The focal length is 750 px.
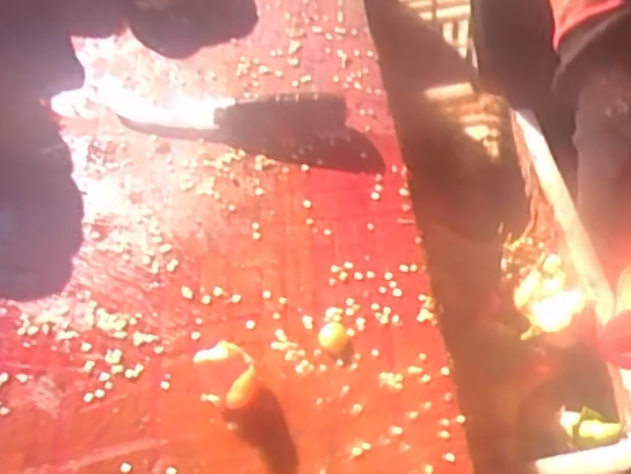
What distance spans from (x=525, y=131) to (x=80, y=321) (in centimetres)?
36.3

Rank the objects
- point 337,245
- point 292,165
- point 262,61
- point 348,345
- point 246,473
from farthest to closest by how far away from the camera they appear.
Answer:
1. point 262,61
2. point 292,165
3. point 337,245
4. point 348,345
5. point 246,473

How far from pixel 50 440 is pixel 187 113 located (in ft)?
0.854

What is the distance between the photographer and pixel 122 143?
567 mm

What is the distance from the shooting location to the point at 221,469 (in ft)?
1.303

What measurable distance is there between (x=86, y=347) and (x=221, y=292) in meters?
0.083

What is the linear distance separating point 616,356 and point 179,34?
46.0cm

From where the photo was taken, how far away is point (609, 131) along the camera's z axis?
37.9 cm

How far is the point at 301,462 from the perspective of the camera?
393mm

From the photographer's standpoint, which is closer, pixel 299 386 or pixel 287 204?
pixel 299 386

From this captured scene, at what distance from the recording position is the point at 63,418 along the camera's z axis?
423 millimetres

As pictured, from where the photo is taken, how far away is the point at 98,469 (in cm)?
40.2

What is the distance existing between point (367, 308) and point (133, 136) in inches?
9.15

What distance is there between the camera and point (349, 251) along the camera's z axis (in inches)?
18.88

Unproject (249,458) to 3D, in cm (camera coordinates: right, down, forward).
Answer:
(-3.5, 11.6, 39.9)

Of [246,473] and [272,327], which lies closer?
[246,473]

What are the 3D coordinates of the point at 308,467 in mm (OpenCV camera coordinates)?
(-4, 120, 390)

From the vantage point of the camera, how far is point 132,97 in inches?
23.83

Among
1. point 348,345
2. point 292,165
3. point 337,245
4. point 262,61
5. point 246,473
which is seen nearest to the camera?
point 246,473

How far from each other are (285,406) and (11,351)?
0.166m

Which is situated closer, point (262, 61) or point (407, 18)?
point (262, 61)

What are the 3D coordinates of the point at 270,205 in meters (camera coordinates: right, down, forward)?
(-0.029, -0.021, 0.512)

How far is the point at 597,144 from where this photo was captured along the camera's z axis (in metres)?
0.389
